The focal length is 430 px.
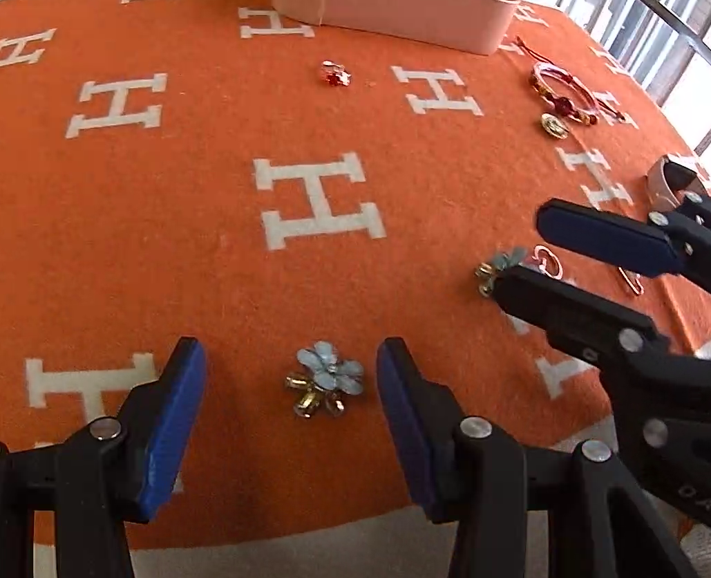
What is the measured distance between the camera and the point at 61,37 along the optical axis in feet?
0.60

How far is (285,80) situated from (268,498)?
19.0 centimetres

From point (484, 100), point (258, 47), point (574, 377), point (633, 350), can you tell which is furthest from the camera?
point (484, 100)

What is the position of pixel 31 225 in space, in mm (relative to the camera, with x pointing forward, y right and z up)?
(128, -125, 21)

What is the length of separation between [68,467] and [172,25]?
251 mm

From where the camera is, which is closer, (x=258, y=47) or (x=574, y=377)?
(x=574, y=377)

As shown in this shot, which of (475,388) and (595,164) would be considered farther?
(595,164)

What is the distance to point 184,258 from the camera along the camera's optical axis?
5.48 inches

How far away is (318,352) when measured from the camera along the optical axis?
125 millimetres

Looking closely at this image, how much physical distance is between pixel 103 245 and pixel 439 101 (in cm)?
18.5

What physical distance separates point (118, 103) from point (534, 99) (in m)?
0.25

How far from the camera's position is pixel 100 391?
11.1cm

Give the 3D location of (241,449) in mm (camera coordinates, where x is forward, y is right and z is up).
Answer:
(116, -32, -48)

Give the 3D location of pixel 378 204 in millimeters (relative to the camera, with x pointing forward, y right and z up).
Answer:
(170, 10, 34)

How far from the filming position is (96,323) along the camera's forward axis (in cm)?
12.1

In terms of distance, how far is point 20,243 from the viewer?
0.12 metres

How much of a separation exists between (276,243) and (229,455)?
0.250ft

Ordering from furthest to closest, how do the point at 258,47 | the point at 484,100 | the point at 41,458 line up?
the point at 484,100 > the point at 258,47 > the point at 41,458

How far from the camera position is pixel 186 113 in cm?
17.2

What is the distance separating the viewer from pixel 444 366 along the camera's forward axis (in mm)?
143

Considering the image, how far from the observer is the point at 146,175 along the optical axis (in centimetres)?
15.1

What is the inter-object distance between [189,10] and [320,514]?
28.5cm

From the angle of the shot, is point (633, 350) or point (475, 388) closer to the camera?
point (633, 350)
